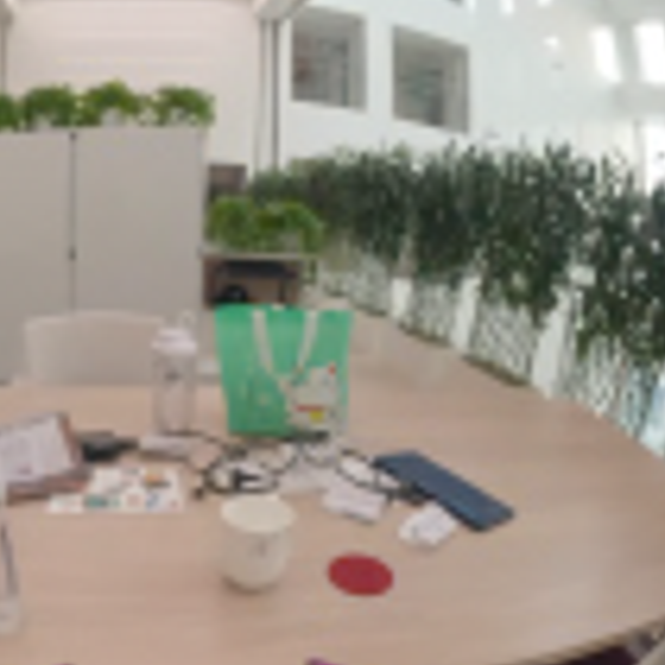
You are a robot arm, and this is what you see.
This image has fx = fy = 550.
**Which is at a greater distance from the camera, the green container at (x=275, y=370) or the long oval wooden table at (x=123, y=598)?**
the green container

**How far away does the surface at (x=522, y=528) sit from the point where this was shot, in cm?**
86.4cm

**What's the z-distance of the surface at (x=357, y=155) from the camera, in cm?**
475.8cm

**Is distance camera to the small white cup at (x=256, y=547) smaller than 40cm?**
no

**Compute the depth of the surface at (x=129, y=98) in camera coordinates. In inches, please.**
117.0in

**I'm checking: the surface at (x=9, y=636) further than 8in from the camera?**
yes

